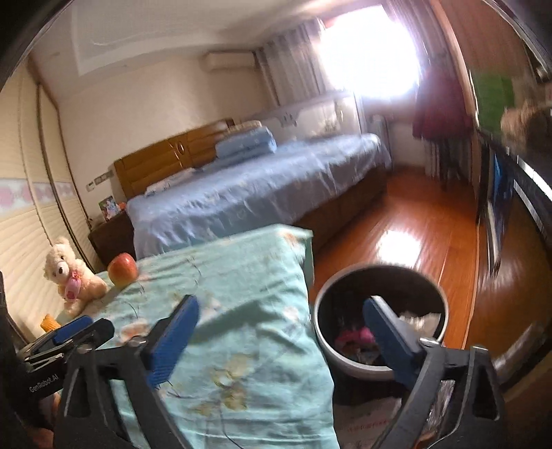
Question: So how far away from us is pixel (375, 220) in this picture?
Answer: It's 134.3 cm away.

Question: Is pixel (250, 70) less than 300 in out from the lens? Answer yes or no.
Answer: Yes

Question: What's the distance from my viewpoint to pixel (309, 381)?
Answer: 18.8 cm or so.

